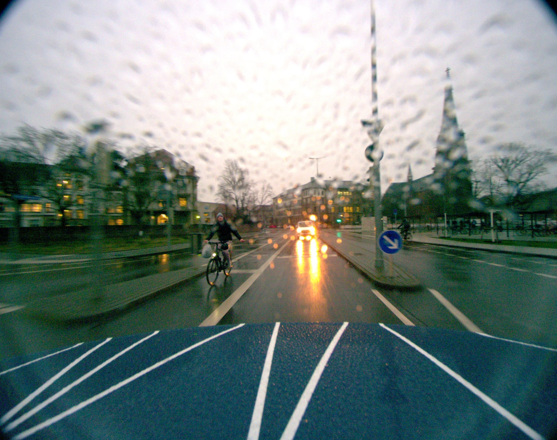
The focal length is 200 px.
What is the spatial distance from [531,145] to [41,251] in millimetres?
83371

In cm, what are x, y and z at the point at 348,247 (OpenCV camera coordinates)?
(411, 163, 1185)

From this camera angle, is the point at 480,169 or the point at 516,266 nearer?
the point at 516,266

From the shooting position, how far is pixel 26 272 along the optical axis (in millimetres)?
8608

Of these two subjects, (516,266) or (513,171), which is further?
(513,171)

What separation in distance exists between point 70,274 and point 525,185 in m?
76.9

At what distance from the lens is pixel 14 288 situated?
613 centimetres

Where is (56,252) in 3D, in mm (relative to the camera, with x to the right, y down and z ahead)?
(-14848, 2192, 13483)

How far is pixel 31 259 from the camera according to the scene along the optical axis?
11548 mm

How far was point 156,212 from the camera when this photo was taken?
42196 mm

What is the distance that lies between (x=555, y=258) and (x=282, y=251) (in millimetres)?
11722

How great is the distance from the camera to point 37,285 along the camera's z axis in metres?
6.45

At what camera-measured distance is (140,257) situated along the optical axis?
1257 cm

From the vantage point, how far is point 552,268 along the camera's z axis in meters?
6.76

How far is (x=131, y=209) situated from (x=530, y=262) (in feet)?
191

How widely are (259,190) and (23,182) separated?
4413 cm

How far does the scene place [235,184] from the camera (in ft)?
204

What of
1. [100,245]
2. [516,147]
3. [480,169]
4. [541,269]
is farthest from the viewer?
[480,169]

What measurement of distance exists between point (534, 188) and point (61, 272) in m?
80.8

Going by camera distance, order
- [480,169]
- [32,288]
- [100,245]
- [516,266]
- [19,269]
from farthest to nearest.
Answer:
[480,169] > [100,245] > [19,269] > [516,266] > [32,288]

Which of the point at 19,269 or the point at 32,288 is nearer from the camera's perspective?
the point at 32,288

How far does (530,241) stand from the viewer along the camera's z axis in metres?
16.6

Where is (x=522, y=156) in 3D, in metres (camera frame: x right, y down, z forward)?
(60.04, -15.60, 49.74)
